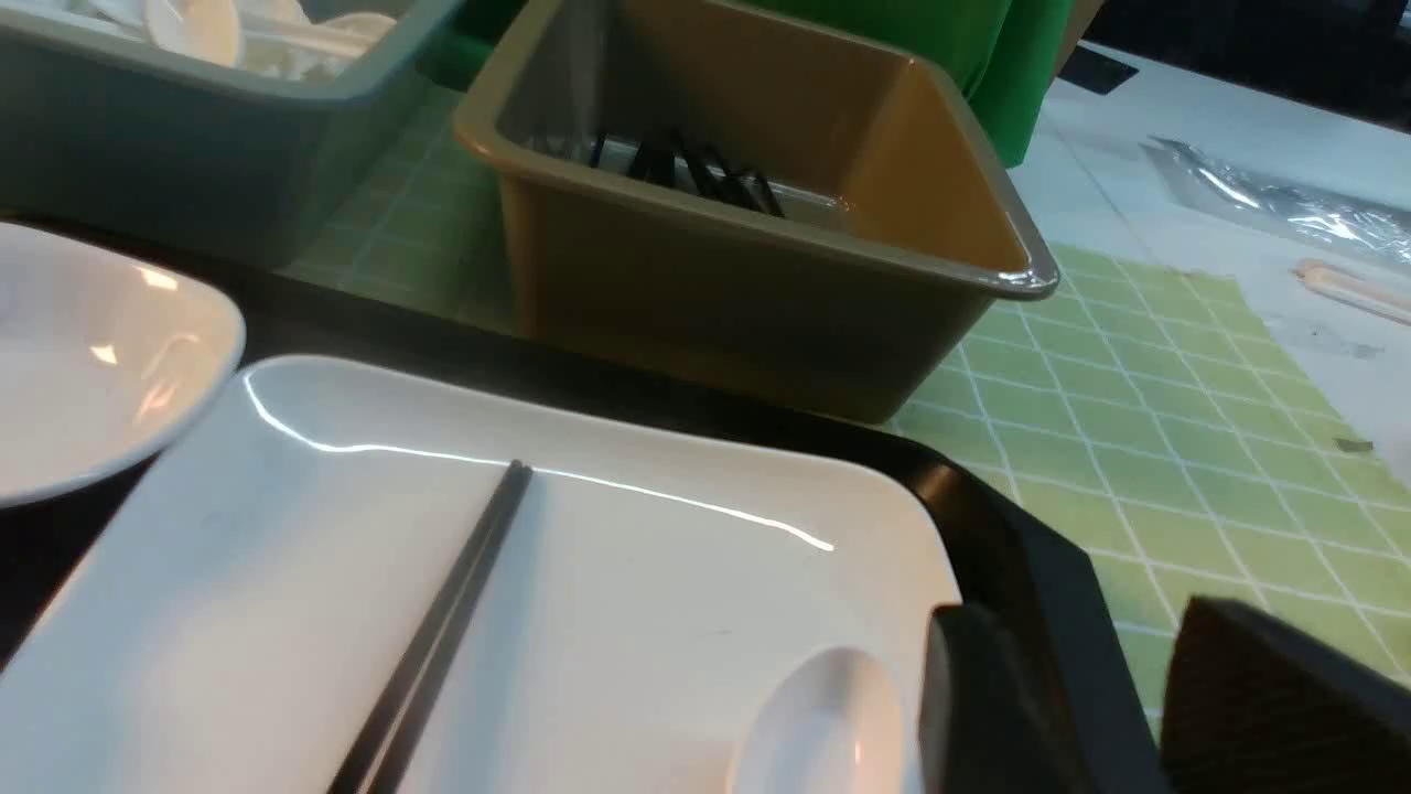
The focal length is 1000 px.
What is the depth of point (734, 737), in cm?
27.5
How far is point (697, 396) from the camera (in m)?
0.392
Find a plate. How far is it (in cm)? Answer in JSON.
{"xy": [708, 558], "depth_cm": 33.0}
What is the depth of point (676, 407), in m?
0.389
